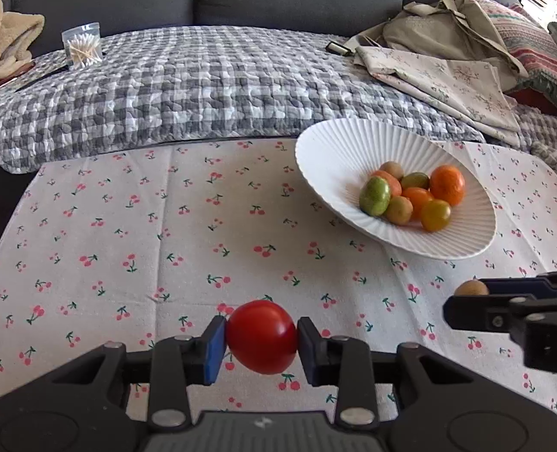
Query: Camera distance of pixel column 187, row 205?
Result: Approx. 30.1 centimetres
Query: How far back from pixel column 444, row 249 is pixel column 351, row 57 along the optical axis?
Result: Approx. 34.2 centimetres
Query: does the camera sit more than 44 centimetres from pixel column 46, row 204
Answer yes or no.
Result: No
